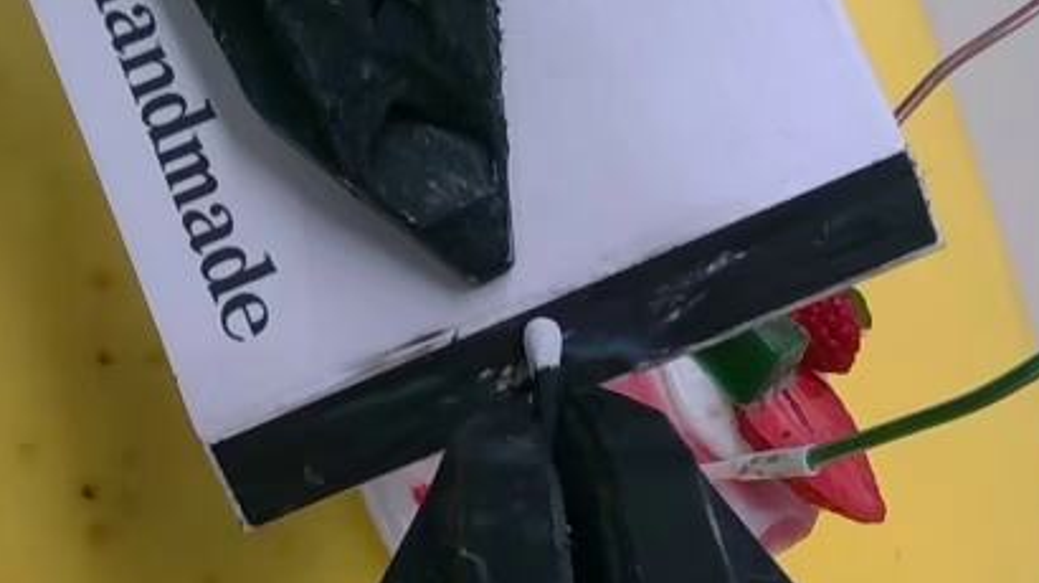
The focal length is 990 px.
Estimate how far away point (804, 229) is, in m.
0.12
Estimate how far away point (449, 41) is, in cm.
10.5
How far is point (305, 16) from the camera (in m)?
0.11
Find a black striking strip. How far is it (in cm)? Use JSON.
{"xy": [862, 221], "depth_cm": 11.5}
